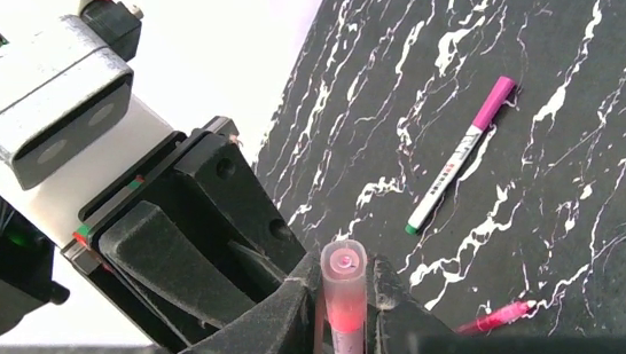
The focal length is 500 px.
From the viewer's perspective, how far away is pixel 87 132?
0.167 m

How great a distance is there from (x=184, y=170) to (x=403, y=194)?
0.887ft

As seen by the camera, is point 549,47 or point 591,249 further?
point 549,47

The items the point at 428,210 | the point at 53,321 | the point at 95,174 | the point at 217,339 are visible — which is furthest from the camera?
the point at 53,321

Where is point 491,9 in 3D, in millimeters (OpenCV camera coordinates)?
(143, -135, 393)

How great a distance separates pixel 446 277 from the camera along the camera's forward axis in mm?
363

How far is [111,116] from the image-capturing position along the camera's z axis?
0.566 feet

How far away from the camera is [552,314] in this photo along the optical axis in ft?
0.939

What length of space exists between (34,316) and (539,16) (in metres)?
0.712

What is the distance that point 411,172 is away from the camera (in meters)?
0.424

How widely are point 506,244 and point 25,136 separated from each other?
0.938ft

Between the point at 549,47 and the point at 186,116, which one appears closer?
the point at 549,47

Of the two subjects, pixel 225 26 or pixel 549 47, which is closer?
pixel 549 47

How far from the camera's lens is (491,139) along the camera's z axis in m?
0.360

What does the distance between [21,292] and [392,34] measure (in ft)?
1.248

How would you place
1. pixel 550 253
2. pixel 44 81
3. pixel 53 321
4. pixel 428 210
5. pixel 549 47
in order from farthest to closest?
1. pixel 53 321
2. pixel 428 210
3. pixel 549 47
4. pixel 550 253
5. pixel 44 81

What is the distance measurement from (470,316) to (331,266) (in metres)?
0.243

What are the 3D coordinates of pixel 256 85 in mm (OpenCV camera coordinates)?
(-73, -121, 682)

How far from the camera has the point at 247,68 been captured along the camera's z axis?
0.670m

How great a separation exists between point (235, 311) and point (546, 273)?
208 millimetres

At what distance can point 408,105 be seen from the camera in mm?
447

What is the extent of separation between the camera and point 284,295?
10.8cm

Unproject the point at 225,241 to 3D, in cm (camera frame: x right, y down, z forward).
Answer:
(-3.4, 2.6, 20.2)
